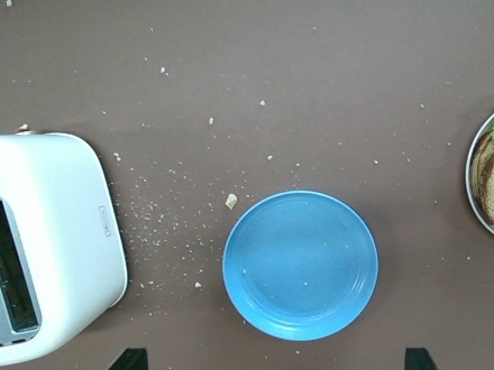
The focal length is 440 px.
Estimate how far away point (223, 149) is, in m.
0.557
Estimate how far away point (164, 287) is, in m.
0.577
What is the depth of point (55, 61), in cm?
53.6
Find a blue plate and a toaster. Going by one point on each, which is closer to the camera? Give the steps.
Blue plate: pixel (300, 264), depth ≈ 57.2 cm
Toaster: pixel (34, 256), depth ≈ 40.3 cm
Depths: 40.3 < 57.2
Answer: toaster
